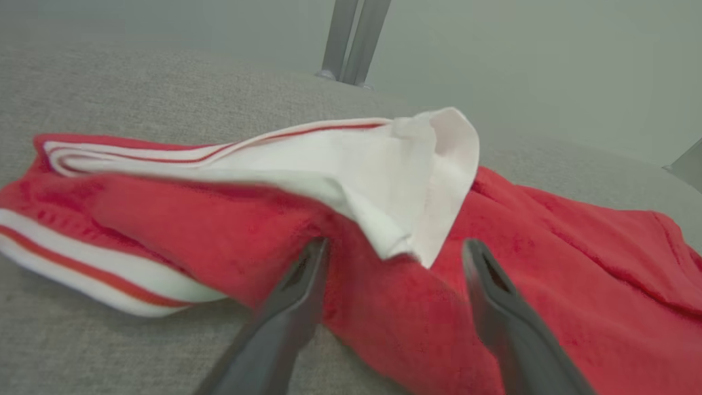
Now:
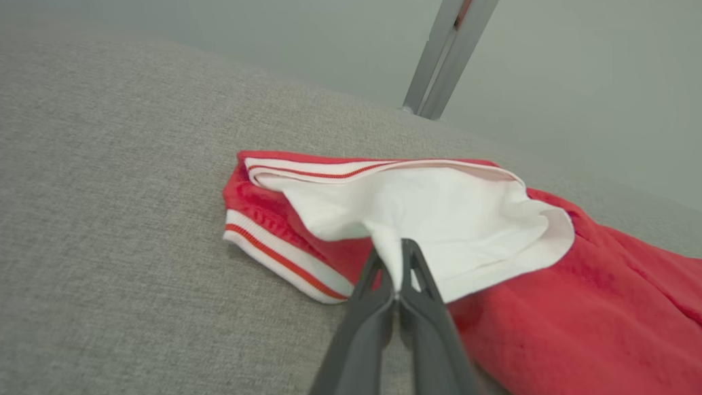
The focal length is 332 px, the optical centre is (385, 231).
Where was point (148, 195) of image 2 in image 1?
out of view
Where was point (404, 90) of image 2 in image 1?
[320, 54]
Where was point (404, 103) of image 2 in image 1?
[323, 68]
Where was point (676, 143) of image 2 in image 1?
[604, 92]
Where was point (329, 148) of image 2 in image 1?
[183, 126]
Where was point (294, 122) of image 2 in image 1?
[137, 96]
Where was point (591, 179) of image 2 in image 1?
[518, 136]
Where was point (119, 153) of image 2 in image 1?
out of view
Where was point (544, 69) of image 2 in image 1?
[467, 21]
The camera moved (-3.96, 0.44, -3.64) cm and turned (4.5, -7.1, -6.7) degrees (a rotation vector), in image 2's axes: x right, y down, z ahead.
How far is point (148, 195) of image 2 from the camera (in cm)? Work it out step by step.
Match in image 1: out of view, so can't triangulate
Depth by eye ≈ 15.3 cm
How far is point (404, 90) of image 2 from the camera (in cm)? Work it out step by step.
Match in image 1: (320, 54)
Lens distortion: small
With the camera's turn undone = (320, 54) rotated by (-4.5, 7.1, 6.7) degrees = (382, 84)
Parallax in x = 382 - 404 = -22 px
Pixels from centre = 382 - 385 = -3 px
Depth = (focal length × move right - pixels from centre × move ahead) / parallax = (332 × (-3.96) - (-3) × (-3.64)) / (-22) = (-1314.72 - 10.92) / (-22) = -1325.64 / (-22) = 60.3 cm
